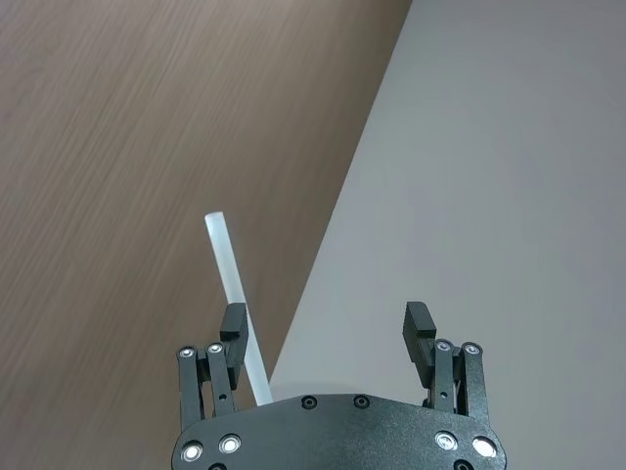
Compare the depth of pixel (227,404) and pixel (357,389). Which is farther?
Between pixel (227,404) and pixel (357,389), the one lying at greater depth is pixel (357,389).
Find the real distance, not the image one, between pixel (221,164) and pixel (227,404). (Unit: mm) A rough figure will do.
A string stretched from pixel (221,164) to pixel (227,404) would measure 431 mm.
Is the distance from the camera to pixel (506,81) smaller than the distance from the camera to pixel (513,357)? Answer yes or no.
No.
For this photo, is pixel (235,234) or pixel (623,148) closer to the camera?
Between pixel (235,234) and pixel (623,148), the one closer to the camera is pixel (235,234).
